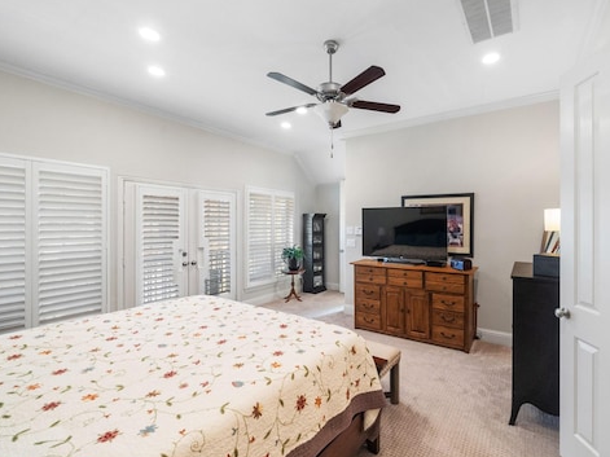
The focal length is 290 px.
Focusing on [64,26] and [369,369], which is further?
[64,26]

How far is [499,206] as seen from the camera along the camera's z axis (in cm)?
312

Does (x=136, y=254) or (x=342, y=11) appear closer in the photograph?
(x=342, y=11)

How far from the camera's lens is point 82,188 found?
11.1ft

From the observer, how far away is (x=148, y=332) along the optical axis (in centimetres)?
194

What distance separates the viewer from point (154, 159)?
3.93 meters

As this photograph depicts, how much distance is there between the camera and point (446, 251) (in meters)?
3.24

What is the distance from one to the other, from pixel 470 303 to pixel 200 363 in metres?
2.76

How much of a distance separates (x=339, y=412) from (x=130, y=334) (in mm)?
1310

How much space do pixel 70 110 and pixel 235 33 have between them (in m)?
2.11

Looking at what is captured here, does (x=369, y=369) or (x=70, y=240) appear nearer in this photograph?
(x=369, y=369)

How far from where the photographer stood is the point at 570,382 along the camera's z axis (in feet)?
4.64

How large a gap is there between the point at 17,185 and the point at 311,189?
4.23 m

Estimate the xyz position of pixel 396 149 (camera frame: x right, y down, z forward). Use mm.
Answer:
(1333, -1114, 3951)

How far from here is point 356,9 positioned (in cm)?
190

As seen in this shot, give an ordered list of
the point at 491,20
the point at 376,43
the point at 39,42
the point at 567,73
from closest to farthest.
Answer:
the point at 567,73, the point at 491,20, the point at 376,43, the point at 39,42

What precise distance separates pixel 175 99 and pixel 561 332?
4.10m

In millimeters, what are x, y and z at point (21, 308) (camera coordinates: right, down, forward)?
(-2507, 725, 3076)

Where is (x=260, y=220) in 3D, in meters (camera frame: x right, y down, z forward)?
(-0.68, -0.14, 5.21)

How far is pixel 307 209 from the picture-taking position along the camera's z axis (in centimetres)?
613

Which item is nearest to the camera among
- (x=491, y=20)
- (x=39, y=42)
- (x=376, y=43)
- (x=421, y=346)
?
(x=491, y=20)

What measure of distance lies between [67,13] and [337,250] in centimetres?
491

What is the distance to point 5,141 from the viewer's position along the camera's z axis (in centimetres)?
299
